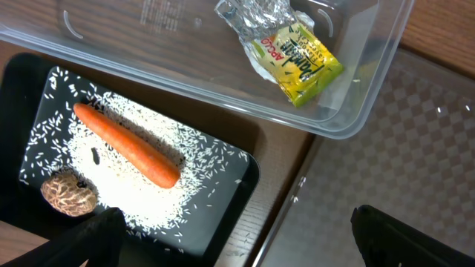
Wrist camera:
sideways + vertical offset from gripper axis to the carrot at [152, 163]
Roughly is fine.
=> left 9 cm, down 7 cm
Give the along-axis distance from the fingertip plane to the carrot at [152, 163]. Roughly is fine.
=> 15 cm
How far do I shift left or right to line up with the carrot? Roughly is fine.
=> left 9 cm
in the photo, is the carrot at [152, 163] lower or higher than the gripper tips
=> higher
